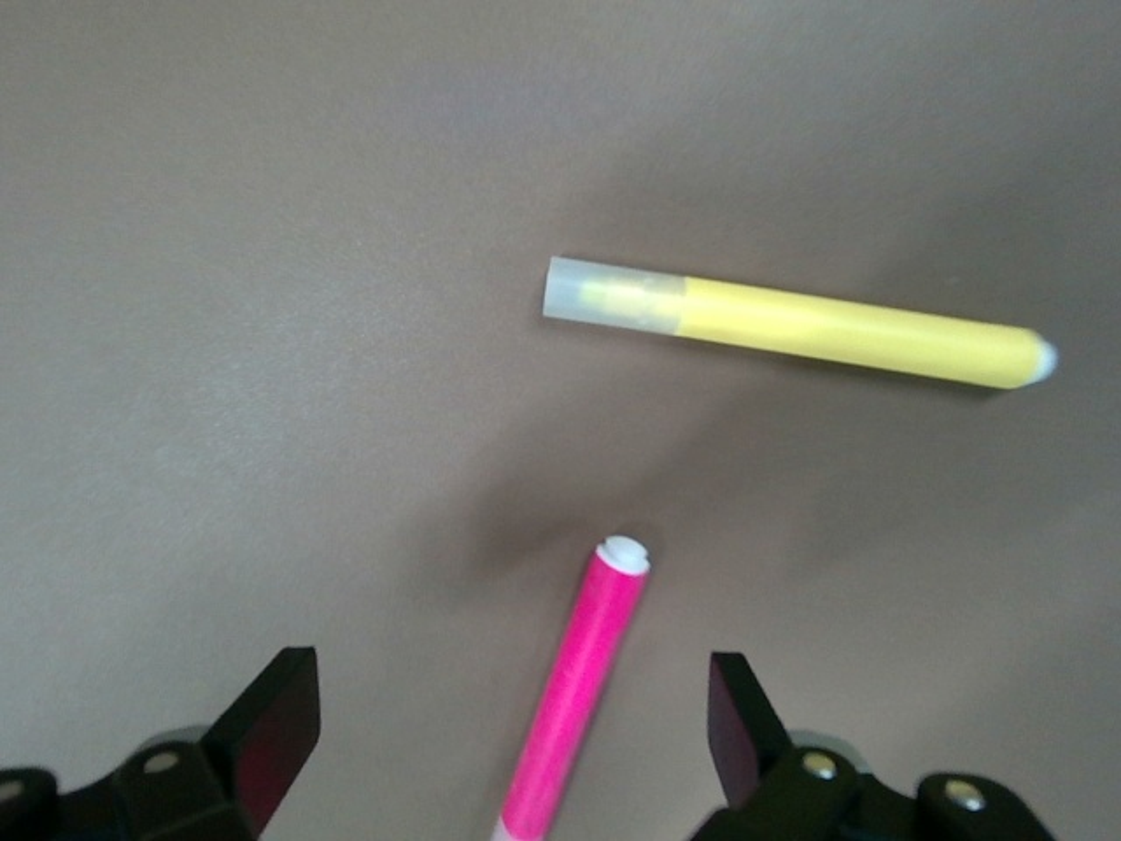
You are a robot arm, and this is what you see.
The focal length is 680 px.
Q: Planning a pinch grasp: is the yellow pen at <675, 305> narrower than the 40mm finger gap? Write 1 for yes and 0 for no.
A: 1
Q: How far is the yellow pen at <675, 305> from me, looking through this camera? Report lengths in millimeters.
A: About 173mm
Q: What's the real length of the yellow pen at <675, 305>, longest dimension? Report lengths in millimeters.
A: About 133mm
